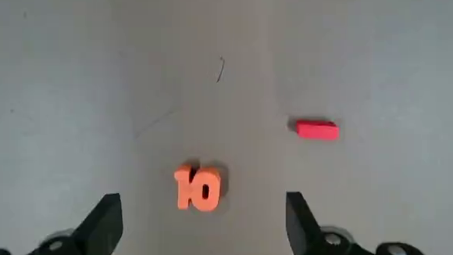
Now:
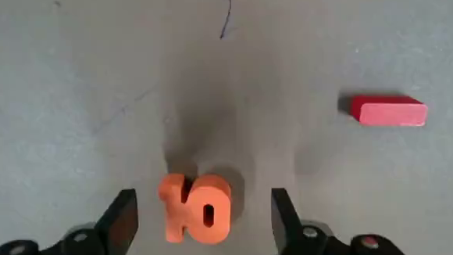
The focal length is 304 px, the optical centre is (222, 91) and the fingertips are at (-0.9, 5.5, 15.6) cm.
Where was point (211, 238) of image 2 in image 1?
[207, 207]
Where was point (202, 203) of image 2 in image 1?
[202, 184]
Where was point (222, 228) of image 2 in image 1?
[214, 200]
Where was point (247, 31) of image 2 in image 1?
[232, 78]
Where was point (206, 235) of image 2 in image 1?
[204, 204]
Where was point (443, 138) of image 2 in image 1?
[352, 149]
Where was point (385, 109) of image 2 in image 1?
[315, 129]
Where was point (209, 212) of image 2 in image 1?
[206, 189]
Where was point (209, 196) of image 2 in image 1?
[206, 179]
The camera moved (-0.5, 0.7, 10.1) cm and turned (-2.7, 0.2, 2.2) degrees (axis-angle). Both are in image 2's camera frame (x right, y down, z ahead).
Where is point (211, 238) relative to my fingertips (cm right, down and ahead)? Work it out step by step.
Match in image 1: (207, 207)
Lens distortion: small
With the camera's turn undone = (207, 207) rotated by (2.7, -0.2, -2.2) degrees = (210, 191)
Shift in y = 191 - 238 = -47 px
Pixels from centre = 191 - 91 = 100 px
Depth = (focal length * move down - pixels from centre * move ahead) / shift = (304 * 0.7 - 100 * 10.1) / (-47) = (212.8 - 1010) / (-47) = -797.2 / (-47) = 17.0 cm
Right of the camera = (x - centre x) * depth / focal length = (211 - 222) * 17.0 / 304 = -0.6 cm
Down from the camera = (y - centre y) * depth / focal length = (238 - 91) * 17.0 / 304 = 8.2 cm
From the fingertips = (right, down, depth) - fingertips = (-0.6, 8.2, 17.0) - (-0.9, 5.5, 15.6) = (0.3, 2.7, 1.4) cm
Between the fingers? no
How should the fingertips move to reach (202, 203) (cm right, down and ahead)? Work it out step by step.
Match in image 1: (202, 184)
Lens distortion: small
With the camera's turn undone = (202, 184) rotated by (2.7, -0.2, -2.2) degrees = (204, 169)
Shift in y = 169 - 203 = -34 px
Pixels from centre = 169 - 91 = 78 px
Depth = (focal length * move down - pixels from centre * move ahead) / shift = (304 * 0.7 - 78 * 10.1) / (-34) = (212.8 - 787.8) / (-34) = -575 / (-34) = 16.9 cm
Right of the camera = (x - centre x) * depth / focal length = (202 - 222) * 16.9 / 304 = -1.1 cm
Down from the camera = (y - centre y) * depth / focal length = (203 - 91) * 16.9 / 304 = 6.2 cm
From the fingertips = (right, down, depth) - fingertips = (-1.1, 6.2, 16.9) - (-0.9, 5.5, 15.6) = (-0.2, 0.7, 1.3) cm
Between the fingers? maybe
